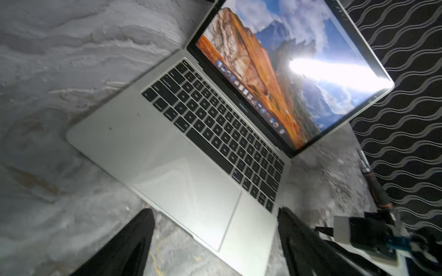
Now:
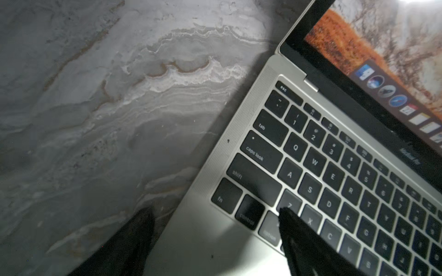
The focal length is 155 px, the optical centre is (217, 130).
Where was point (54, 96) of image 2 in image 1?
[63, 30]
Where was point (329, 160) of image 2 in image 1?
[203, 97]
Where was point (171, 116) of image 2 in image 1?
[126, 58]
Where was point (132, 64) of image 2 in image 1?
[108, 31]
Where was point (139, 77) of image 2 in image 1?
[111, 37]
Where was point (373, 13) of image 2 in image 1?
[217, 39]
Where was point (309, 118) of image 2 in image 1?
[196, 78]
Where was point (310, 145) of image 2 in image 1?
[195, 89]
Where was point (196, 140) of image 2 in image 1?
[137, 71]
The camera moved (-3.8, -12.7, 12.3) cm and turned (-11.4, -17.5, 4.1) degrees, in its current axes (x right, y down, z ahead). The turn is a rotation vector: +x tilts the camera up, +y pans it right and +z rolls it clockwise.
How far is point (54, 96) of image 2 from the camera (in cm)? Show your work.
Match in image 1: (63, 30)
Lens distortion: small, but non-square pixels can throw off triangulation
Depth by eye ≈ 9.6 cm
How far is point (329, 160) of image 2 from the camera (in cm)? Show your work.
Match in image 1: (203, 97)
Lens distortion: small
Without the rotation = (203, 97) rotated by (11.4, 17.5, -4.1) degrees = (248, 61)
Shift in y = 61 − 160 = -99 px
Pixels from centre = 61 − 130 = -69 px
Depth = (focal length × move down − pixels from centre × move ahead) ÷ shift = (155 × (-12.7) − (-69) × 12.3) ÷ (-99) = (-1968.5 − (-848.7)) ÷ (-99) = -1119.8 ÷ (-99) = 11.3 cm
